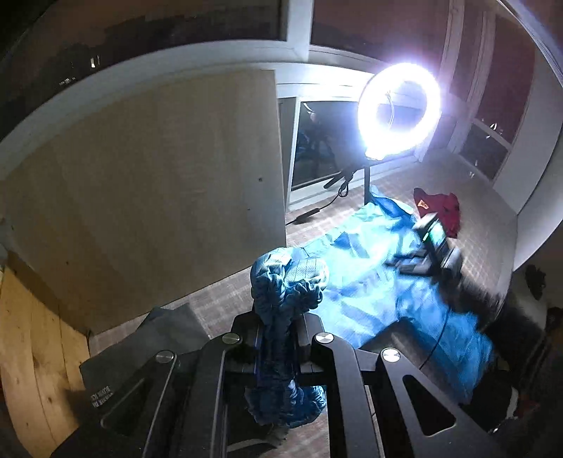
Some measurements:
- Which is the closer of the two, the big beige panel located at 151,197 or the red garment located at 439,208? Tell me briefly.
- Pretty sure it's the big beige panel.
- I'm trying to figure out if the dark grey garment located at 140,348 or the blue garment located at 355,282 is closer to the camera. Which? Tell me briefly.
- the dark grey garment
- How do the point at 147,215 and the woven floor located at 218,296 compare, which is closer to the camera? Tell me briefly.
- That would be the point at 147,215.
- When you look at this picture and think about how far things are from the camera, which would you say is nearer, the point at 341,259 or the point at 122,242? Tell me briefly.
- The point at 122,242 is nearer.
- Distance from camera to the point at 384,227 minus distance to the point at 214,210: what is it? Tell me briefly.
- Close to 6.8 inches.
- Identify whichever of the point at 192,227 and the point at 150,322 lies farther from the camera. Tell me briefly.
- The point at 192,227, by depth.
- Tell me the distance between the woven floor located at 218,296 and the red garment located at 439,208. Tell me briefly.
- Just about 33.7 inches.
